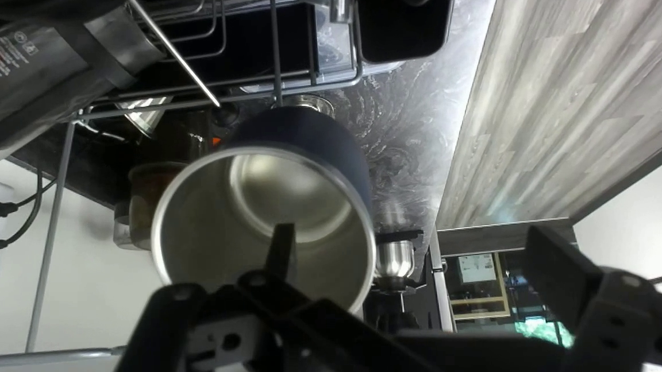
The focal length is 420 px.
Seen from the camera, pixel (378, 103) lies at a depth of 0.67 meters.
The Euclidean distance from pixel (523, 152) to pixel (378, 103) measures 3.03 meters.
The z-distance from the camera to pixel (619, 194) is 4.20 meters.
Seen from the camera, pixel (515, 138) lies at a depth of 3.08 meters.
